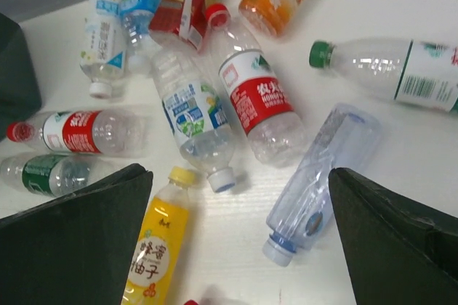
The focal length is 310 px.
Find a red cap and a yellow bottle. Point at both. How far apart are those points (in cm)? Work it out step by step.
Red cap: pixel (217, 12), depth ≈ 41.2 cm
Yellow bottle: pixel (163, 225), depth ≈ 36.1 cm
Offset across the image ≈ 27.1 cm
Depth offset = 41.2 - 36.1 = 5.1 cm
Straight-line distance = √(offset across the image² + depth offset²) = √(27.1² + 5.1²) = 27.6 cm
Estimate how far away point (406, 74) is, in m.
0.308
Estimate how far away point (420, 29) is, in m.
0.371
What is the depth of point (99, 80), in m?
0.462
